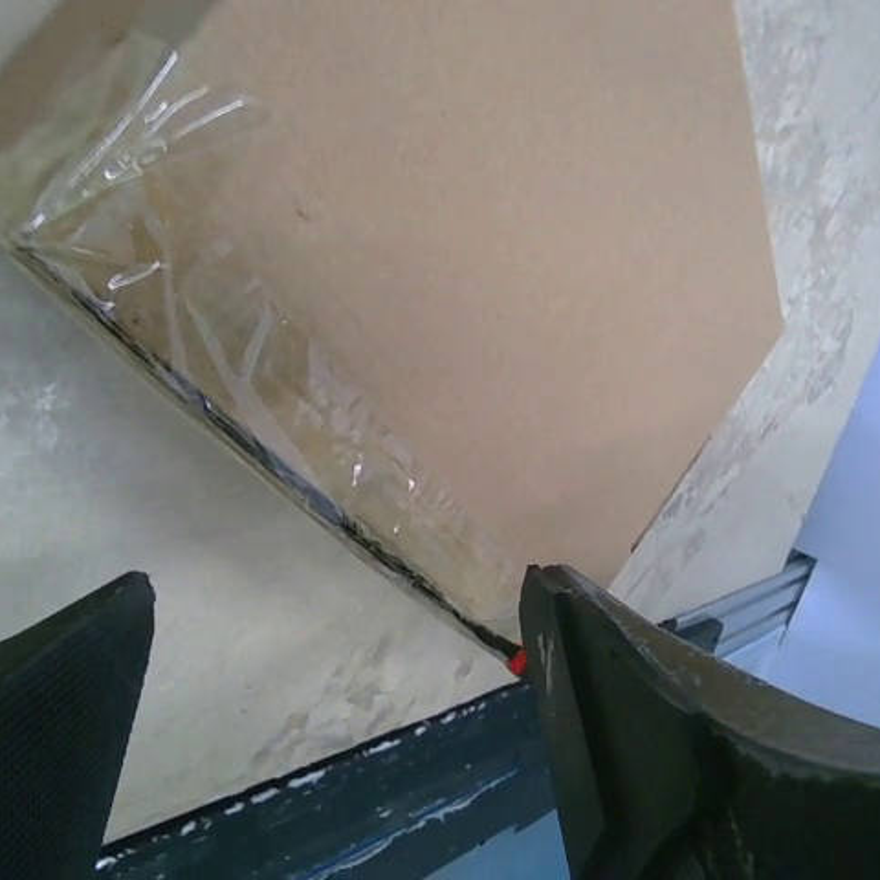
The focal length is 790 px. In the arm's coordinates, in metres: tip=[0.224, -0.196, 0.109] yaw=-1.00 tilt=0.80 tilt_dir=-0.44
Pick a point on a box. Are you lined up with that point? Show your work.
Box: at (393, 211)
Going straight down, the gripper lands at: (119, 413)
Error right in the image ≈ 0.040 m
Error up in the image ≈ 0.058 m
Image right, in the arm's axes = (cos(yaw), sin(yaw)) = (cos(-1.00), sin(-1.00)) = (0.540, -0.841)
Image up, in the arm's axes = (-sin(yaw), cos(yaw)) = (0.841, 0.540)
Move = error right × image right + error up × image up = 0.040 × (0.540, -0.841) + 0.058 × (0.841, 0.540) = (0.070, -0.002) m
New position = tip + move = (0.224, -0.196) + (0.070, -0.002) = (0.294, -0.198) m
Distance to move = √(0.070² + (-0.002)²) = 0.070 m
Lined up (within 0.02 m)? 0.070 ≥ 0.02, so no
